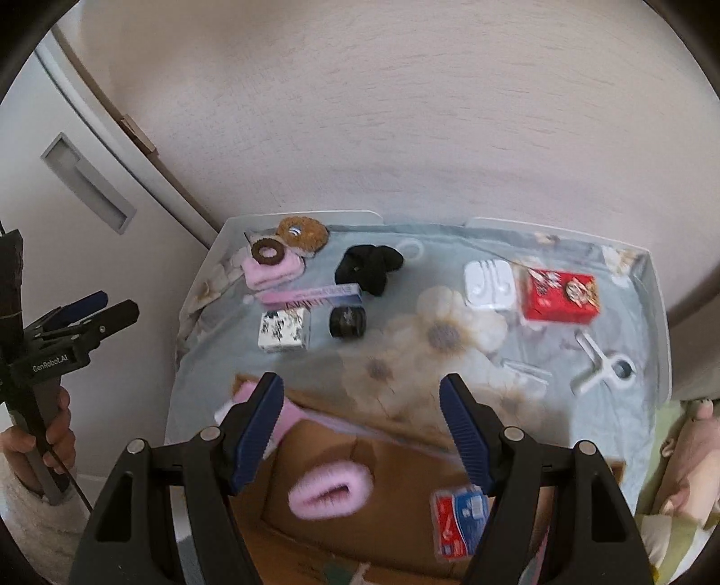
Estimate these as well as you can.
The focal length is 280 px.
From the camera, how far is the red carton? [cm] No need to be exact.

Approx. 23 centimetres.

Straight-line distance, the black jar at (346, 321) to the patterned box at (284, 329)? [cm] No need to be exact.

Approx. 8 centimetres.

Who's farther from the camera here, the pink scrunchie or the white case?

The white case.

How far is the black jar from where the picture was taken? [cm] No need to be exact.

Approx. 29 centimetres.

